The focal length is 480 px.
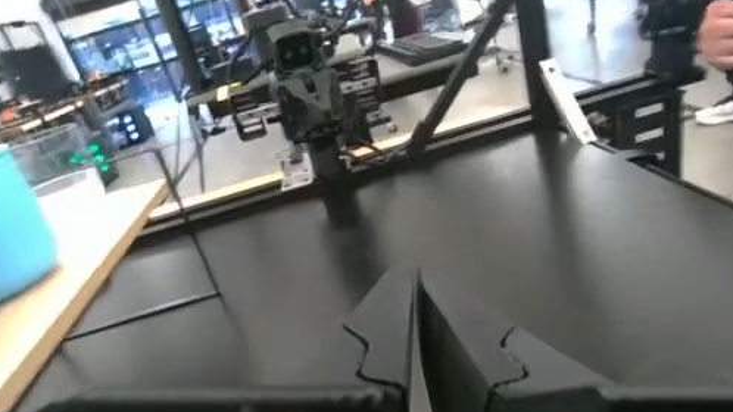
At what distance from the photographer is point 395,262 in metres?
0.52

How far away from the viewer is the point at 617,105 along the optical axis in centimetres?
79.6

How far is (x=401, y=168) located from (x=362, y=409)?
738mm

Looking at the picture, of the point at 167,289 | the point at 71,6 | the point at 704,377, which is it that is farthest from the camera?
the point at 71,6

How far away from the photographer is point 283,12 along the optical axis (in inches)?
23.40

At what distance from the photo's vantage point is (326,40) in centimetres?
58.6

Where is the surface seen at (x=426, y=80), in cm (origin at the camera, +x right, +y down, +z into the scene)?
(15.0, -31.6, 119.7)

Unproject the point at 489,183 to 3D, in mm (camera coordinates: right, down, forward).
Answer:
(164, -30, 632)

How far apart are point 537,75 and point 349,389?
0.79 metres

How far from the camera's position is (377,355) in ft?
0.21

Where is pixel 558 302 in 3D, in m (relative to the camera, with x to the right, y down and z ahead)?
(0.159, 0.080, 0.392)

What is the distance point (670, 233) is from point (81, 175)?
1.770 ft

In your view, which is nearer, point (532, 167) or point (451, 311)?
point (451, 311)

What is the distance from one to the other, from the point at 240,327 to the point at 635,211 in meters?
0.42

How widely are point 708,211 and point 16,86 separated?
17.020 ft

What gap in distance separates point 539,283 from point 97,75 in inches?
202.53

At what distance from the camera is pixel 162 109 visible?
4740mm

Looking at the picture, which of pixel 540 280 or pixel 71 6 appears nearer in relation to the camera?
pixel 540 280

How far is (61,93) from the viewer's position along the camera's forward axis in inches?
176.65

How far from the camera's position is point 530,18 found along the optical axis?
0.72 meters

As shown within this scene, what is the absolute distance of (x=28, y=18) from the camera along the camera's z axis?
14.355 feet

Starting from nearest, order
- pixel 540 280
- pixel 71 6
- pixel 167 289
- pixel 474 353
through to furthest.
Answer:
1. pixel 474 353
2. pixel 540 280
3. pixel 167 289
4. pixel 71 6

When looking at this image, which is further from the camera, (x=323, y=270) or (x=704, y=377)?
(x=323, y=270)
